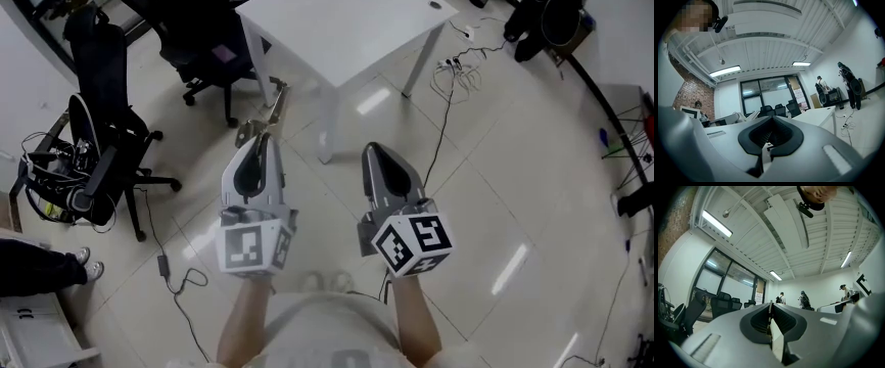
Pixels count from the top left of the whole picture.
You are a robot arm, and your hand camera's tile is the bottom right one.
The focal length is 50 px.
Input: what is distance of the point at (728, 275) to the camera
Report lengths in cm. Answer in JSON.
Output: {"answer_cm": 184.7}
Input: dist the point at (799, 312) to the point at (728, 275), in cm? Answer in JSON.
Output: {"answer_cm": 253.6}
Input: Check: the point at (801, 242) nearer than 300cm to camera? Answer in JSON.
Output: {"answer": true}
